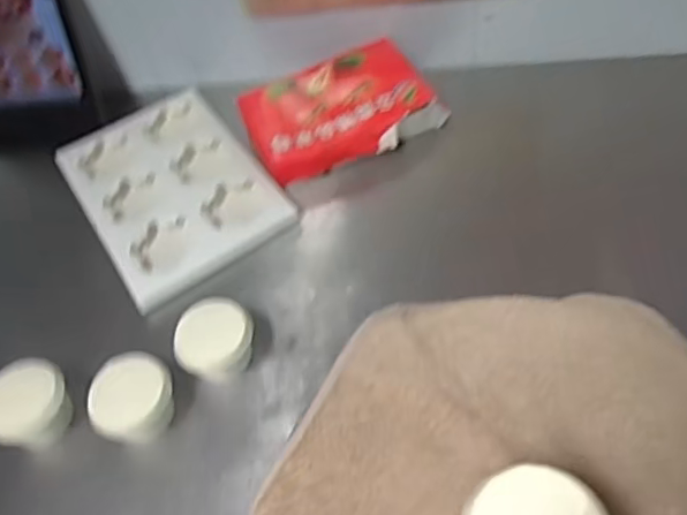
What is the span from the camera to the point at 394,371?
421 mm

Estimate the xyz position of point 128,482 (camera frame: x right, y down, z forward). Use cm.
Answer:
(-17.3, 18.1, 54.2)

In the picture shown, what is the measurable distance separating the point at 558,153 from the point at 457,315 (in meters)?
0.482

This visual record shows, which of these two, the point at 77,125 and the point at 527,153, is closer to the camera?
the point at 77,125

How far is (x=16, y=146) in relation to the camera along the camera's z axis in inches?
31.56

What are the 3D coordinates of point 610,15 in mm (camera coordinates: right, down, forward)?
(297, -270, 732)

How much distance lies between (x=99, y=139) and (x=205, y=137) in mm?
123

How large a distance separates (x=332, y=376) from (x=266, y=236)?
10.35 inches

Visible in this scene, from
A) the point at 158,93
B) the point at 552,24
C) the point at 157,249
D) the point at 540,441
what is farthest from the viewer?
the point at 158,93

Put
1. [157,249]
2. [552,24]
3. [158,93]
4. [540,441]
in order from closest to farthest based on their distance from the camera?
[540,441] < [157,249] < [552,24] < [158,93]

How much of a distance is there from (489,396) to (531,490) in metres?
0.110

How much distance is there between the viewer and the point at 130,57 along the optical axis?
784 millimetres

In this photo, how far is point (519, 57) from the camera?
773 mm

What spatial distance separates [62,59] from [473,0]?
1.486 feet

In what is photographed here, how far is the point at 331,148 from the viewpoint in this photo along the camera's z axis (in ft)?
2.247

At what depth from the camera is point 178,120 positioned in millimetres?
754

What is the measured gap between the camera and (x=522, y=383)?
41.5 cm

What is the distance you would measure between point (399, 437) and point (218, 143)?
0.439 meters

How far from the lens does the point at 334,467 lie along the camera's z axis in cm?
39.9

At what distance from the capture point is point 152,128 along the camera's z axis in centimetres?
74.7

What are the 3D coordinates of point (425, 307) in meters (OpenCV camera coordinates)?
(0.058, 0.034, 0.465)

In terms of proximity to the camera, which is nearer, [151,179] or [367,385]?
[367,385]
